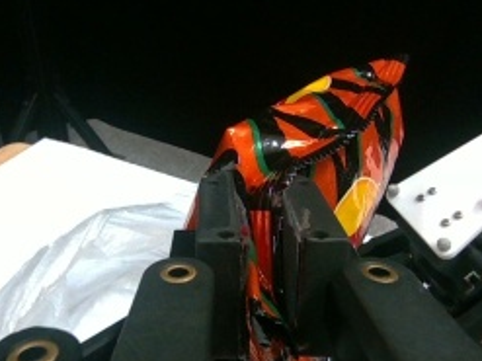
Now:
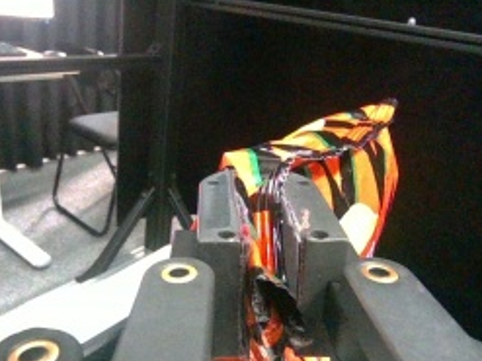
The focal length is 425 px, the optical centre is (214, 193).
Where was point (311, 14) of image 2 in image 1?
out of view
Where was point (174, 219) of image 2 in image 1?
[68, 127]
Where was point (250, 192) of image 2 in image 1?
moved
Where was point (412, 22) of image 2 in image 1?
out of view
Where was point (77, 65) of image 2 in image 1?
out of view
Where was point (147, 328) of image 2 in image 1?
on the gripper
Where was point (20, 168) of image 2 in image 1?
out of view
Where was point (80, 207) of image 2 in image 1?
out of view
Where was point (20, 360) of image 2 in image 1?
on the gripper
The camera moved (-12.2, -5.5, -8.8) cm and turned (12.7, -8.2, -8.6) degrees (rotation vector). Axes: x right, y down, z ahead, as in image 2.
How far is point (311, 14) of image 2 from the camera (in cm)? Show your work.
Match in image 1: out of view, so can't triangulate
Depth ≈ 113.6 cm
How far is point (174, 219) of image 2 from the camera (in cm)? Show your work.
Match in image 1: (68, 127)
Lens distortion: small
With the camera's turn undone = (68, 127) rotated by (-12.7, 8.2, 8.6) degrees = (139, 207)
Disparity in x = 139 - 174 = -35 px
Pixels from centre = 139 - 214 = -75 px
Depth = (focal length * move right - pixels from centre * move ahead) / disparity = (425 * (-12.2) - (-75) * (-8.8)) / (-35) = (-5185 - 660) / (-35) = -5845 / (-35) = 167.0 cm
